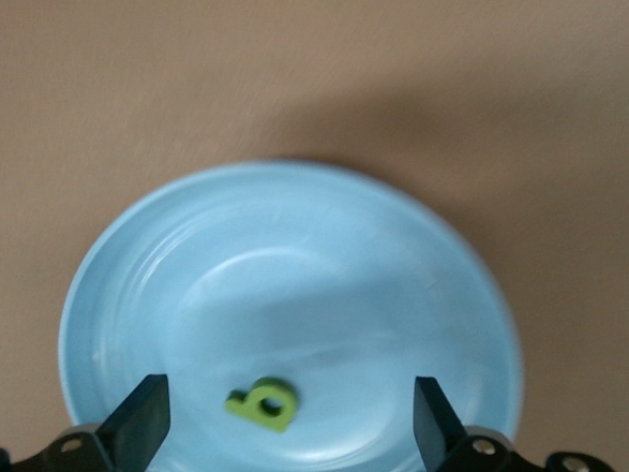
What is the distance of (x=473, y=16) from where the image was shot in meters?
0.158

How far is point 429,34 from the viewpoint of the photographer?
0.161 m

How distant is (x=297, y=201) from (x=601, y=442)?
187 millimetres

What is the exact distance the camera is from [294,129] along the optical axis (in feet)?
0.573

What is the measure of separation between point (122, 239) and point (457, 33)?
0.158m

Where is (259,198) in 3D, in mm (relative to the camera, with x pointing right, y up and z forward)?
(-23, 15, 175)

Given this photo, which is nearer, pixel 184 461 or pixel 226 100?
pixel 226 100

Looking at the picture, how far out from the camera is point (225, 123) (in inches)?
6.97

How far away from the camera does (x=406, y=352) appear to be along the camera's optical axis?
19.0 cm

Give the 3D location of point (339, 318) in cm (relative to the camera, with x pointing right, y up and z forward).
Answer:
(1.1, -3.7, 18.9)

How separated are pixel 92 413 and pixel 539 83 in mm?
244

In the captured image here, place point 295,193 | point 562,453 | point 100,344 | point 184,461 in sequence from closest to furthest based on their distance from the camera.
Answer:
point 562,453 → point 295,193 → point 100,344 → point 184,461

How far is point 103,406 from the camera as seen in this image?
0.653ft

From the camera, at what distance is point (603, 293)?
0.586 ft

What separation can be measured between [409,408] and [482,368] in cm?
4.3

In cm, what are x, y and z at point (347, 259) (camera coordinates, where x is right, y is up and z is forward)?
(1.4, -1.0, 18.2)

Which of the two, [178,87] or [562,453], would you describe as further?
[178,87]

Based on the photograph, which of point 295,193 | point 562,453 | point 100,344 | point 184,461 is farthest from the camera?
point 184,461

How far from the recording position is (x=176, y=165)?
0.603 ft

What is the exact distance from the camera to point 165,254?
0.188 metres

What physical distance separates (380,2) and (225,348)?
0.536 feet

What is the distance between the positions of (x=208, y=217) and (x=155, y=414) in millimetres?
80

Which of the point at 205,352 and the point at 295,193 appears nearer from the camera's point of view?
the point at 295,193
